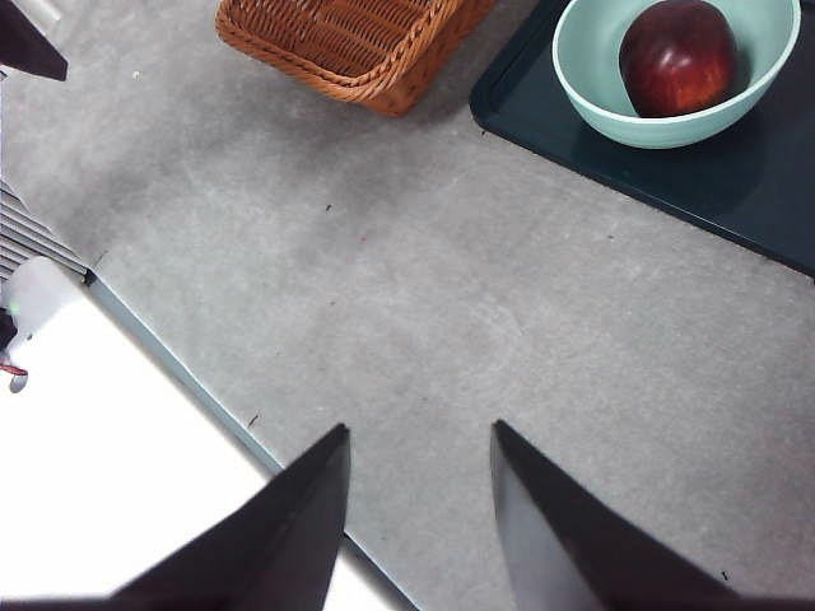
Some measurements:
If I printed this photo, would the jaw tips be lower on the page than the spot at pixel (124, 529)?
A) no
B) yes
A
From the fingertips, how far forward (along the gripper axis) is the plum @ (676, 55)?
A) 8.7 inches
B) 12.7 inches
A
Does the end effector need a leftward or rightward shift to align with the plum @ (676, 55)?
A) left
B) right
B
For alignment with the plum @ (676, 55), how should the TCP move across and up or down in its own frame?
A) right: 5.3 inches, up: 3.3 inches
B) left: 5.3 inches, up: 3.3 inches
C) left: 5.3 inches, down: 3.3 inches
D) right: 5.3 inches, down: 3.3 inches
A
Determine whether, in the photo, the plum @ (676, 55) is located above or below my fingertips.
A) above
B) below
A
